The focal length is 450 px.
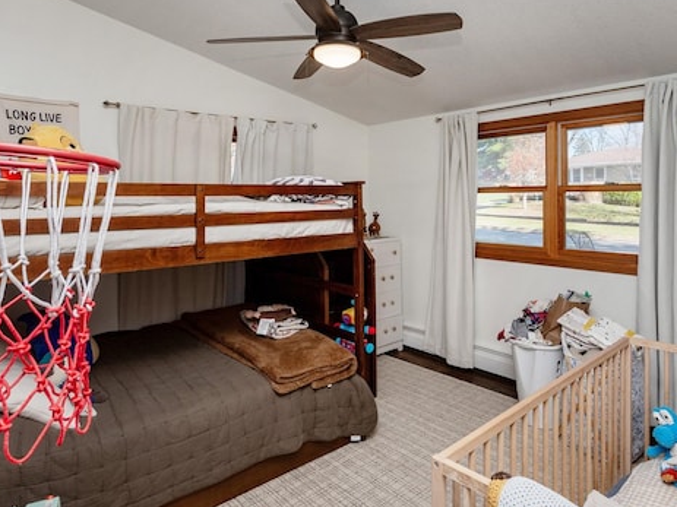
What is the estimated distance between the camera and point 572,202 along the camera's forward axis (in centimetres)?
325

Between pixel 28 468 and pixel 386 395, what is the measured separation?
2216mm

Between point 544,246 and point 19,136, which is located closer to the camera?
point 19,136

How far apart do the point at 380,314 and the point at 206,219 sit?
226cm

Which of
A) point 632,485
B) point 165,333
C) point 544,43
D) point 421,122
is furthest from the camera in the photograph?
point 421,122

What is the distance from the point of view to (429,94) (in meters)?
3.51

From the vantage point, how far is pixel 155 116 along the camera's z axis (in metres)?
3.33

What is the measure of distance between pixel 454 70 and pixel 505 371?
2.37 meters

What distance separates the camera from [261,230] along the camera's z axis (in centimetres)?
245

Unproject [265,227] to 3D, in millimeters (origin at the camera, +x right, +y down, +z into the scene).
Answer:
(-391, -146, 2465)

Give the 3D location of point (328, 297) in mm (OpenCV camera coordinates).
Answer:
(-69, 315, 3331)

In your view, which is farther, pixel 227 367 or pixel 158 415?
pixel 227 367

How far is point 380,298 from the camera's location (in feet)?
13.4

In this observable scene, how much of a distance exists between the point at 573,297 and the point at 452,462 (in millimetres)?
2366

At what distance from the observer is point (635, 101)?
9.19 ft

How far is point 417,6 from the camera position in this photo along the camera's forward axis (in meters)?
2.34

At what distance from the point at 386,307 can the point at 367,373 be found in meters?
0.98

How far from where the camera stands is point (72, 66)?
9.99 ft

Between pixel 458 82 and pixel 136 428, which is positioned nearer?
pixel 136 428

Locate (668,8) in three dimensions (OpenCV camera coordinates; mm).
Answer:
(1565, -1163, 2009)

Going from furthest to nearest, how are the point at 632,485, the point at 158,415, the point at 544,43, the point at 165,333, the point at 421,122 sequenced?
the point at 421,122 > the point at 165,333 > the point at 544,43 > the point at 158,415 > the point at 632,485

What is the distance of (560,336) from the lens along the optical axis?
2905 millimetres

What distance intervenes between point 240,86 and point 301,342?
2.24m
